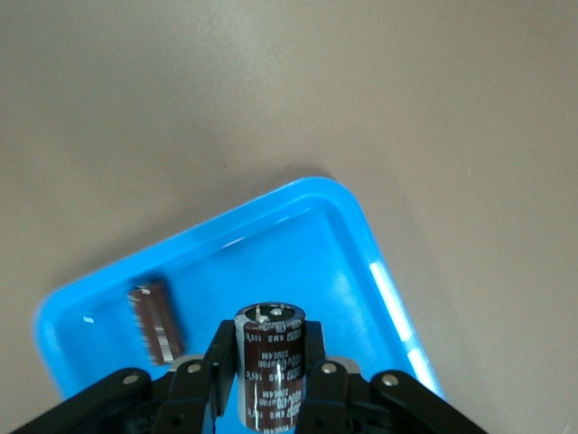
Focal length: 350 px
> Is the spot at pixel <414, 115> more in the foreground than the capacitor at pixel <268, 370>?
No
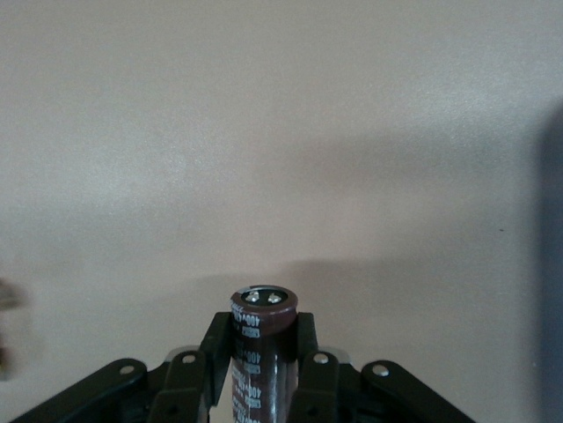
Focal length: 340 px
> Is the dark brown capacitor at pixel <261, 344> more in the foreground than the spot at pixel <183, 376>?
No
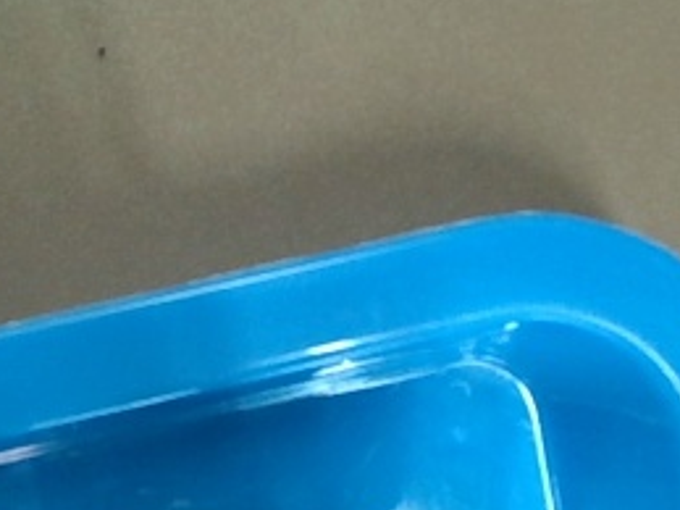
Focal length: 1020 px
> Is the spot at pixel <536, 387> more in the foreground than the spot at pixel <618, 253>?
No
